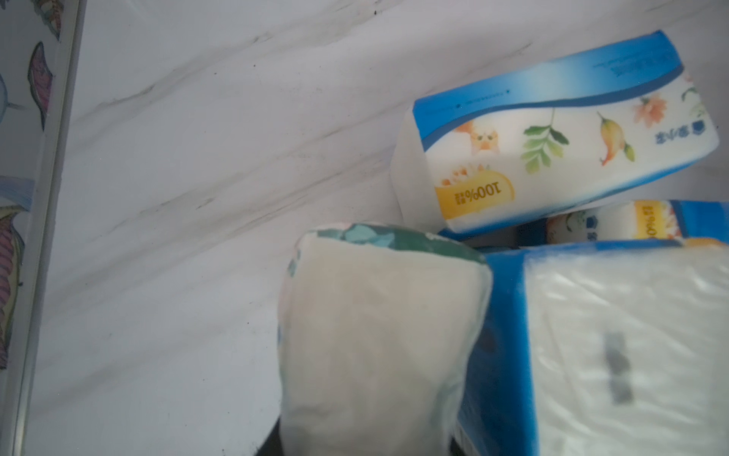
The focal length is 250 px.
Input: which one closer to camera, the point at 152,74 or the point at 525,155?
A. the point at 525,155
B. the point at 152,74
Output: A. the point at 525,155
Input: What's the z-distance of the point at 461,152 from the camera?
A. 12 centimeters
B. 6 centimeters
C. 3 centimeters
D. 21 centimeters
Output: A. 12 centimeters
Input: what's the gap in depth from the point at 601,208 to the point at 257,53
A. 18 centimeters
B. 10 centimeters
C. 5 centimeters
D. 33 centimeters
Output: B. 10 centimeters
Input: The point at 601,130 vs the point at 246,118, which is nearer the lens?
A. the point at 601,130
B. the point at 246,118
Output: A. the point at 601,130
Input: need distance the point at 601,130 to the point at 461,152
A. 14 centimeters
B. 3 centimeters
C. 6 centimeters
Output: C. 6 centimeters
